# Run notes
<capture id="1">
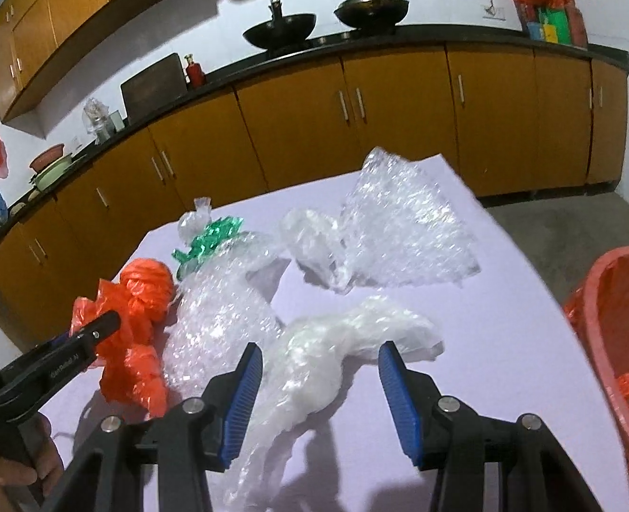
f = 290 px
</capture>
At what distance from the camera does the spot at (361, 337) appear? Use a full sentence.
The spot at (361, 337) is at a depth of 7.1 inches.
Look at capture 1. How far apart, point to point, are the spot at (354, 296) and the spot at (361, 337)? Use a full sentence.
Going straight from the spot at (354, 296) to the spot at (361, 337) covers 2.8 inches.
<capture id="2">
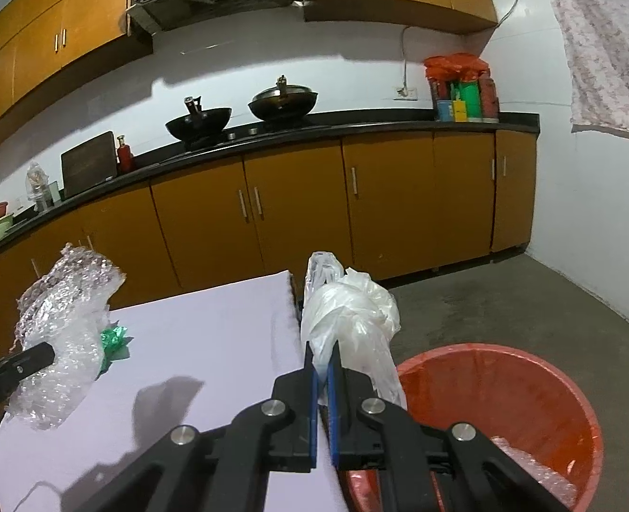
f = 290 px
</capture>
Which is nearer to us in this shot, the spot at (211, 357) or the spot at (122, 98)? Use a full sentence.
From the camera's viewpoint, the closer of the spot at (211, 357) and the spot at (122, 98) is the spot at (211, 357).
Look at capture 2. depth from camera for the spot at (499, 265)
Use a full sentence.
The distance from the camera to the spot at (499, 265) is 54.8 inches.
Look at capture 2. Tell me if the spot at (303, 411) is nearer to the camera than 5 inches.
yes
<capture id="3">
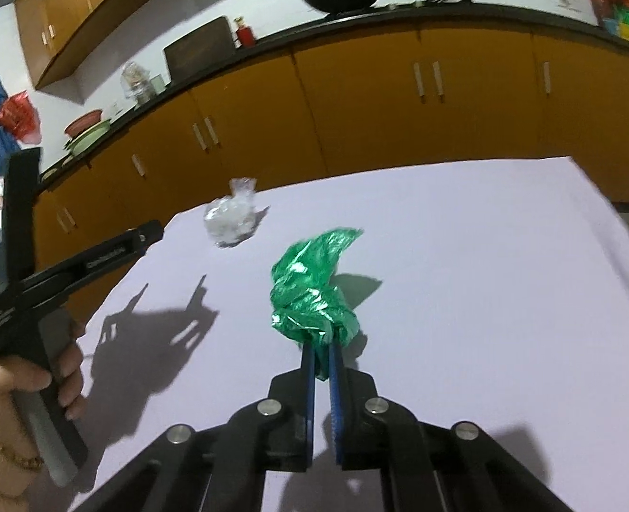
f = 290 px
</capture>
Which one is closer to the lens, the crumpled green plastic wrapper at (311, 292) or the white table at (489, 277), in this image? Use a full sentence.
The crumpled green plastic wrapper at (311, 292) and the white table at (489, 277) differ in depth, and the closer of them is the crumpled green plastic wrapper.
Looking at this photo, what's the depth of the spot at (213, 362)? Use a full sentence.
Seen from the camera, the spot at (213, 362) lies at a depth of 7.5 inches.
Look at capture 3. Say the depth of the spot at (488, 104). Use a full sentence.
The distance from the camera to the spot at (488, 104) comes out to 27.4 inches.
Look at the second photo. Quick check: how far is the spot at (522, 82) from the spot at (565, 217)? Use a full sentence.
In the real scene, the spot at (522, 82) and the spot at (565, 217) are separated by 31.8 inches, point to point.
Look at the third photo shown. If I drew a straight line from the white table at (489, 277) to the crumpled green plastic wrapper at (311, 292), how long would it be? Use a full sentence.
The crumpled green plastic wrapper at (311, 292) lies at a distance from the white table at (489, 277) of about 4.9 inches.
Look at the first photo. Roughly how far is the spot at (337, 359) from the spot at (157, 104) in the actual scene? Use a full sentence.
The 3D distance between the spot at (337, 359) and the spot at (157, 104) comes to 67.7 inches.
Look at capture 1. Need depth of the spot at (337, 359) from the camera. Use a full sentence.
The range from the camera to the spot at (337, 359) is 6.7 inches.
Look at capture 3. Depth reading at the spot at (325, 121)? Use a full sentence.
The distance from the camera to the spot at (325, 121) is 34.2 inches.
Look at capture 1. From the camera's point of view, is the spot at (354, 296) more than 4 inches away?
yes
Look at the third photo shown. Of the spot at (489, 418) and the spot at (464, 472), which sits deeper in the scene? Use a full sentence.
Of the spot at (489, 418) and the spot at (464, 472), the camera is farther from the spot at (489, 418).
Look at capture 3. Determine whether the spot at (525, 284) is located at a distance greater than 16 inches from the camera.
no
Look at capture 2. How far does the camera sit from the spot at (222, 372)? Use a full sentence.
The spot at (222, 372) appears at a camera distance of 13.2 inches.
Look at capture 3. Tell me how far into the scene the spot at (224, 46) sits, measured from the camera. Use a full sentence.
The camera is separated from the spot at (224, 46) by 45.1 inches.
